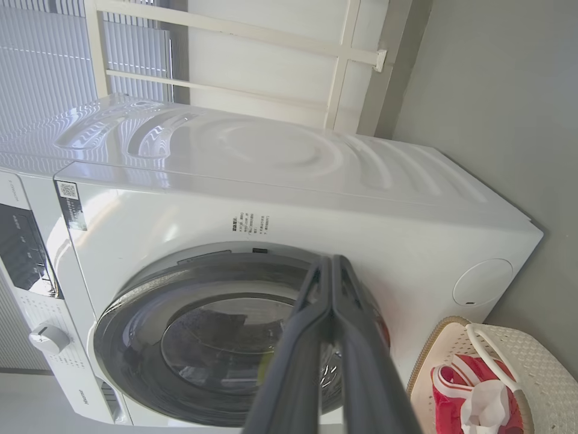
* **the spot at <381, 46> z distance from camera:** 99.4 centimetres
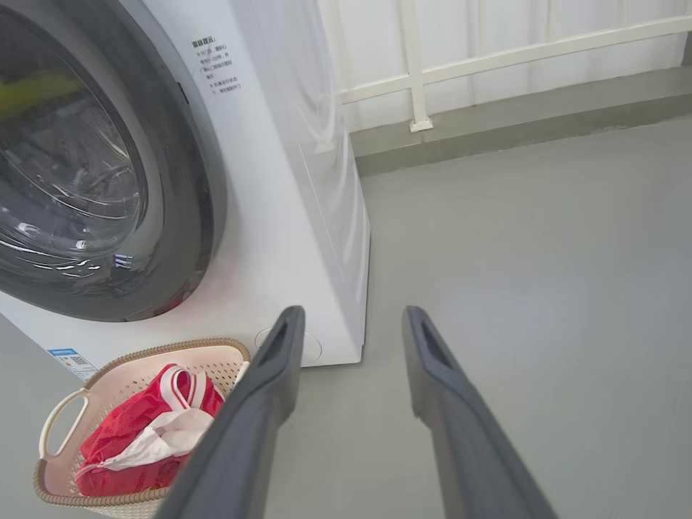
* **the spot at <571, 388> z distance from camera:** 44.9 centimetres
